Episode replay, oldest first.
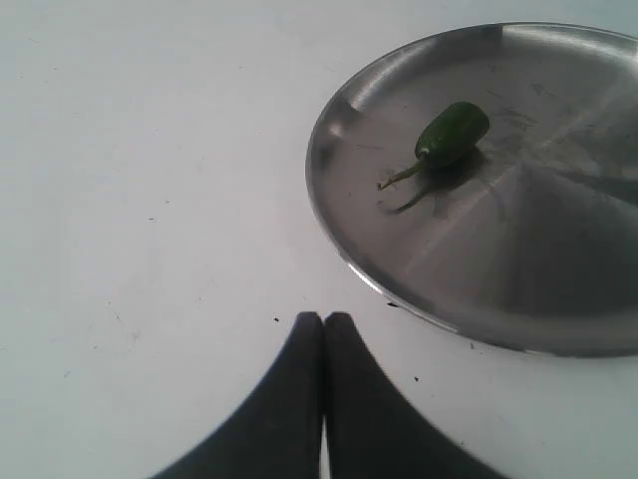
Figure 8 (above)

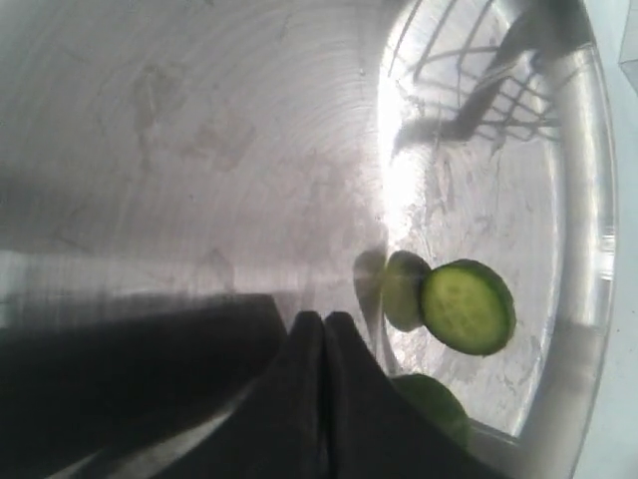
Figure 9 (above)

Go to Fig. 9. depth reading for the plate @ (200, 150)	0.108 meters
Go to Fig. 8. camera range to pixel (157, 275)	0.275 meters
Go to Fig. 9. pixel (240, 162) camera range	0.114 meters
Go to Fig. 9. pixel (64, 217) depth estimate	0.091 meters
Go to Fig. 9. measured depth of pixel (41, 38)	0.089 meters
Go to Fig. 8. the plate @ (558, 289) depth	0.235 meters
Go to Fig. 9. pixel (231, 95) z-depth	0.112 meters
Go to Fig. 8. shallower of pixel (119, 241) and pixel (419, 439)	pixel (419, 439)
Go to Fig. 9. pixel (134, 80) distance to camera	0.098 meters
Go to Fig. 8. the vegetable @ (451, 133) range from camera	0.287 meters
